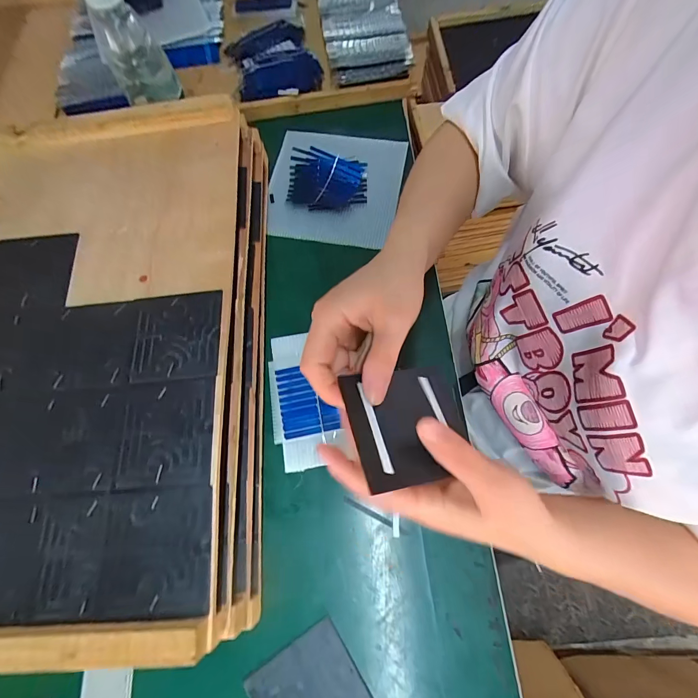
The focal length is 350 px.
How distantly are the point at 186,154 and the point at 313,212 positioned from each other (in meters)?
0.14

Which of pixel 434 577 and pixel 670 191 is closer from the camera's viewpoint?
pixel 670 191

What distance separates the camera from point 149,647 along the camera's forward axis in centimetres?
21.7

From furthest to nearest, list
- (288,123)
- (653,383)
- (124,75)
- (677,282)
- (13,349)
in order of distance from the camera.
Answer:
(288,123) → (124,75) → (13,349) → (653,383) → (677,282)

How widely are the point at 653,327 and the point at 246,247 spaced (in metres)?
0.33

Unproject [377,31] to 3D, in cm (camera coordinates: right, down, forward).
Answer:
(3.8, -42.5, 47.4)

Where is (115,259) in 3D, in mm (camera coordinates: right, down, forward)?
(-220, -84, 334)

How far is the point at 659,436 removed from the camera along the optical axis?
0.732 feet

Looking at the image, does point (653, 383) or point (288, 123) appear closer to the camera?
point (653, 383)

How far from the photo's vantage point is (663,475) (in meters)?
0.22

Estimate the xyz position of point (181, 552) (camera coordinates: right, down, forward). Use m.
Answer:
(-0.115, 0.140, 0.244)

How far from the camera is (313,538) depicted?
12.16 inches

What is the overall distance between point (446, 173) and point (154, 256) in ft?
0.92

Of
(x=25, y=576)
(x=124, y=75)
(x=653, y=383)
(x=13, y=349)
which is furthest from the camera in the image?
(x=124, y=75)

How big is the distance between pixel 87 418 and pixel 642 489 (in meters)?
0.41

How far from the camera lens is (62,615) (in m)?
0.24

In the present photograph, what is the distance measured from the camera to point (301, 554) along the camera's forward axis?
0.30m

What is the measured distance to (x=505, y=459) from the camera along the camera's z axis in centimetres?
40.6

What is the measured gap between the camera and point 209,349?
0.957 feet

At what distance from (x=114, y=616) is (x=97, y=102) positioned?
0.59 meters

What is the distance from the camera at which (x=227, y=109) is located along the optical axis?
0.36 meters

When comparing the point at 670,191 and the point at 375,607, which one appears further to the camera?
the point at 375,607

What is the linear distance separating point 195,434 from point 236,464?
0.04 m
